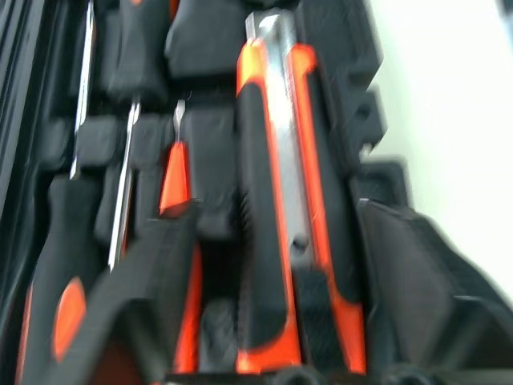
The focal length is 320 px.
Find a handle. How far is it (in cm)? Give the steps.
Location: (68, 268)
Endpoints: (34, 277), (89, 289)
Apparent size = √((89 - 34)² + (289 - 277)²) = 56 px
Physical size ≈ 1.9 cm
Distance = focal length × physical size / apparent size = 320 × 1.9 / 56 = 10.9 cm
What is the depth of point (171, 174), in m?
0.114
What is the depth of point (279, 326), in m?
0.094
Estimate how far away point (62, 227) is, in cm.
11.0
